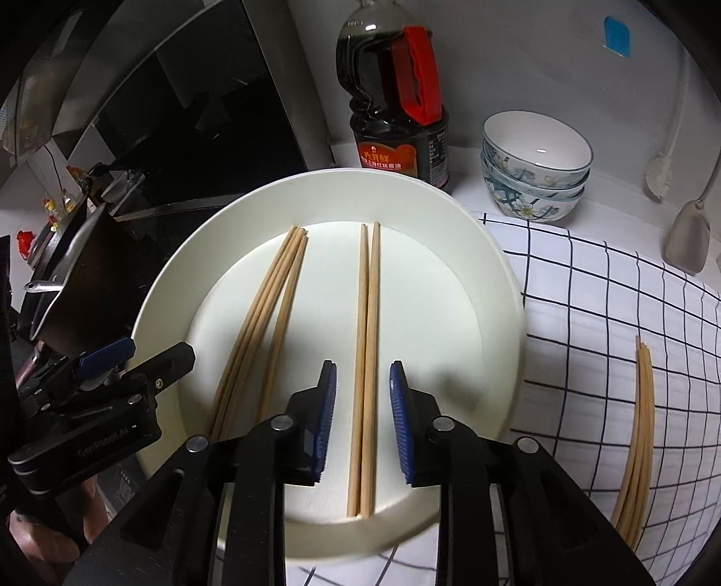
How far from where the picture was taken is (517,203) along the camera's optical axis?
22.5cm

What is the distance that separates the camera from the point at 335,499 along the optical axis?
0.148m

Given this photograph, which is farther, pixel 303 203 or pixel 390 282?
pixel 303 203

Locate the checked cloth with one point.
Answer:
[608, 316]

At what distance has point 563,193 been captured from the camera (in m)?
0.188

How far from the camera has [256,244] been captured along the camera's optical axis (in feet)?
0.902

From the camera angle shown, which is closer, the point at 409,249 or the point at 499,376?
the point at 499,376

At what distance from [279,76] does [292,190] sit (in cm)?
14.6

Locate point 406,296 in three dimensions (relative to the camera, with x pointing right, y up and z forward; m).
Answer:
(0.034, 0.009, 0.214)

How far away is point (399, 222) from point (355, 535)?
0.782 feet

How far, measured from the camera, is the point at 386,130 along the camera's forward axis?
0.219 m

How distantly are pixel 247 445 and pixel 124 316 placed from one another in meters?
0.279

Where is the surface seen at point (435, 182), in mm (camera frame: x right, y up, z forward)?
(78, 133, 267)

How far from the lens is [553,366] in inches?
7.23

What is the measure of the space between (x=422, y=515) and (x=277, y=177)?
0.391 meters

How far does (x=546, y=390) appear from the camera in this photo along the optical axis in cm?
17.6

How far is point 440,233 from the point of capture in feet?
0.677

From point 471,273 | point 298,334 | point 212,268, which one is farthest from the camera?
point 212,268

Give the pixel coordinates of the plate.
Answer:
(495,279)
